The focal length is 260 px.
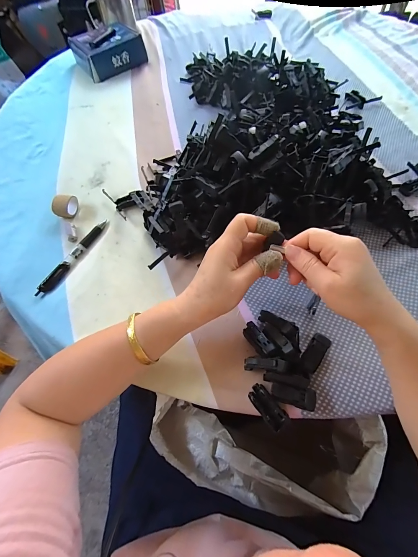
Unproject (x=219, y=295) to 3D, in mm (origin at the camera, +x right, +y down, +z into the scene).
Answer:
(9, 16, 242)

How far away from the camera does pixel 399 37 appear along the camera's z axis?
68.6 centimetres

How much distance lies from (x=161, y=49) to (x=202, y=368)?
2.695 feet

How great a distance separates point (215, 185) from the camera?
0.340m

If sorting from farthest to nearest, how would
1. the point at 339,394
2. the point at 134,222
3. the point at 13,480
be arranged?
the point at 134,222 > the point at 339,394 > the point at 13,480

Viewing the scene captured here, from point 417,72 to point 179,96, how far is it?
1.790ft

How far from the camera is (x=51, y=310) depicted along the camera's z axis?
0.360m

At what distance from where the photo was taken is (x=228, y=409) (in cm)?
29.0

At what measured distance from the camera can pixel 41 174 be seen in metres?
0.490

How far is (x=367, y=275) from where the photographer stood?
221 millimetres

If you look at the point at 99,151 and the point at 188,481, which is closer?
the point at 188,481

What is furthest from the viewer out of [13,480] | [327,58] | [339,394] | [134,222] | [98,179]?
[327,58]

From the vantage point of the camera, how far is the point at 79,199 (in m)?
0.446

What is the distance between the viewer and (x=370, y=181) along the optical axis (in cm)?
36.4

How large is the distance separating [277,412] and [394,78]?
2.481 ft

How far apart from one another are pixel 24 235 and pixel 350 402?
0.510 m

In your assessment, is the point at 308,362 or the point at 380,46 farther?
the point at 380,46

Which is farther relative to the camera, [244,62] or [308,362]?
[244,62]

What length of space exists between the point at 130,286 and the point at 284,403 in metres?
0.244

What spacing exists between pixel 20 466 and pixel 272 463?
0.502 m

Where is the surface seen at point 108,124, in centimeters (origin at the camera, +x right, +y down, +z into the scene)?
(-21.0, -32.1, 55.1)

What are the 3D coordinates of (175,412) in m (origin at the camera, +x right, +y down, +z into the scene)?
(-0.063, 0.249, 0.492)

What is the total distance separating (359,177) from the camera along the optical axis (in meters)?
0.369
